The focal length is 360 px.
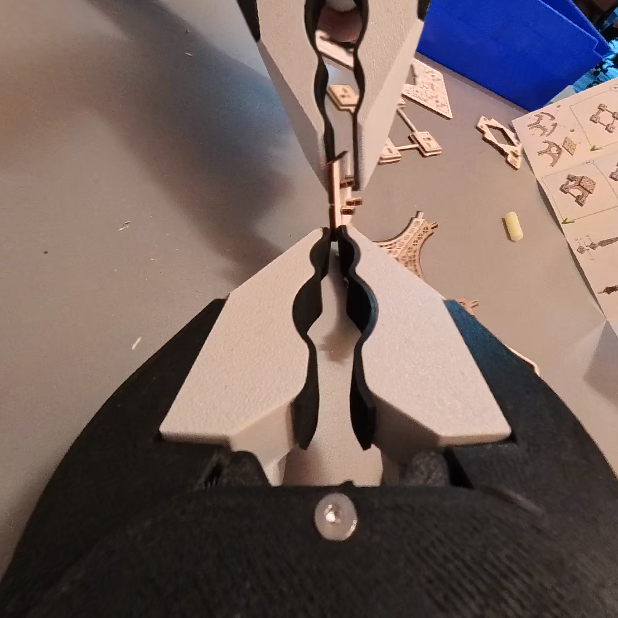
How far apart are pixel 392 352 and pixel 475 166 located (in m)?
0.32

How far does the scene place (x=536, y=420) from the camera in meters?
0.07

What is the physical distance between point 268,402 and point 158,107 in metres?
0.21

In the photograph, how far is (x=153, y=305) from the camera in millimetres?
162

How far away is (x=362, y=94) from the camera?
0.432ft

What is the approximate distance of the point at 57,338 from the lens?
0.475 feet

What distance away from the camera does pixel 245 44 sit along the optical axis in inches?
10.45

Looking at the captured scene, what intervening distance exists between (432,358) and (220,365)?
45 millimetres

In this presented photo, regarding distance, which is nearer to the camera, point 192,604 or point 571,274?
point 192,604

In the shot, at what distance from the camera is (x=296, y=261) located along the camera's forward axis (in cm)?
10.9

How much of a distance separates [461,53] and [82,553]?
1.716ft

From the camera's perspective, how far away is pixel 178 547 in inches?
2.07

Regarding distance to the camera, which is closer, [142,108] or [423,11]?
[423,11]

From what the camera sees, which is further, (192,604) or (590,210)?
(590,210)

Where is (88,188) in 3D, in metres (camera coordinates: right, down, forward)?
(-0.101, -0.058, 0.172)

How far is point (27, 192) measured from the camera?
0.16 meters

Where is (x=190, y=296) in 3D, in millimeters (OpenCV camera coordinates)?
(-53, -8, 170)
